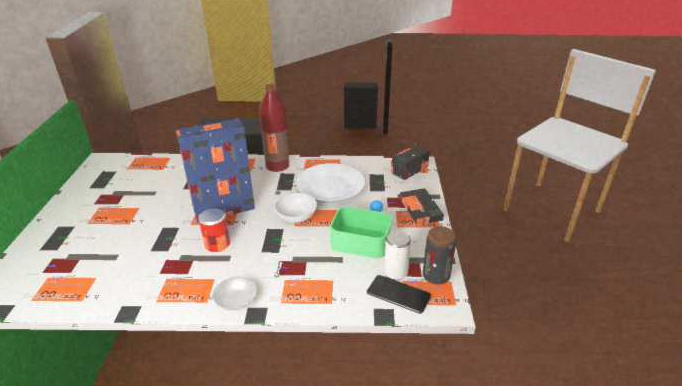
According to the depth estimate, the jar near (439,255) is 1.25 m from the camera.
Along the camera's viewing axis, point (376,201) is 1.56 m out.
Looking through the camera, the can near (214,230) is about 1.38 m away.
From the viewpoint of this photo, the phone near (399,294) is 1.27 m away.
